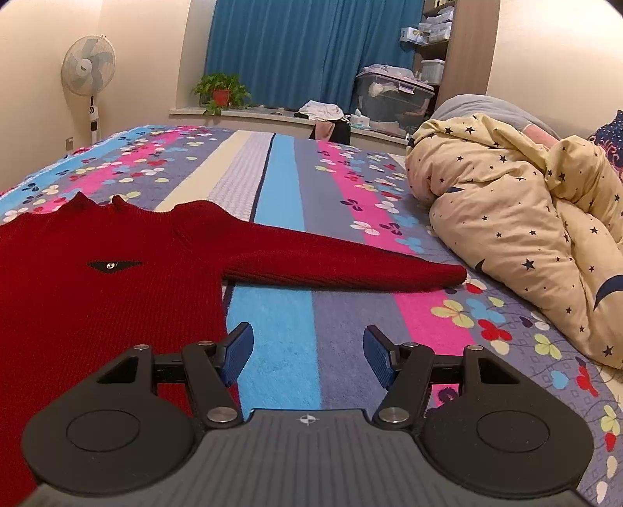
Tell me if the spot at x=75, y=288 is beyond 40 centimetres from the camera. No
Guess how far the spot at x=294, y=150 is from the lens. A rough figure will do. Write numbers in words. One hundred fourteen centimetres
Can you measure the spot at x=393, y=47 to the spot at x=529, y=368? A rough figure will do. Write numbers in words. Two hundred sixty-nine centimetres
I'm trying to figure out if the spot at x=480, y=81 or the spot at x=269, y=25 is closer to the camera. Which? The spot at x=480, y=81
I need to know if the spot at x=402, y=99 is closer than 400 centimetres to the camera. Yes
